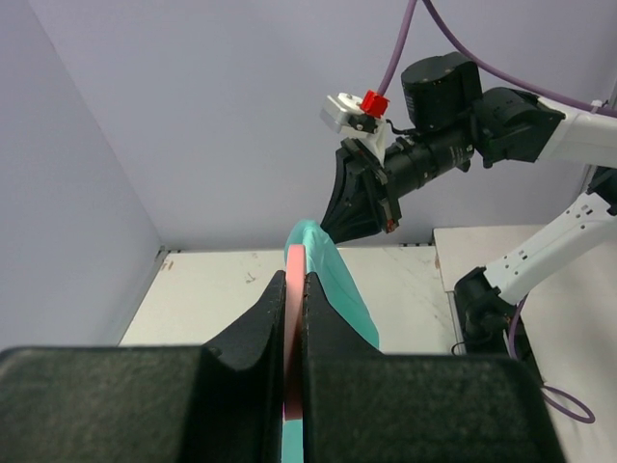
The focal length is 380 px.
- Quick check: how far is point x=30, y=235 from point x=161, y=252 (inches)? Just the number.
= 15.6
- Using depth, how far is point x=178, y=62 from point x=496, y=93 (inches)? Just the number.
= 23.5
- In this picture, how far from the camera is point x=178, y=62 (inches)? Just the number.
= 28.6
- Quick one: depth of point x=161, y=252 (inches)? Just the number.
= 41.2
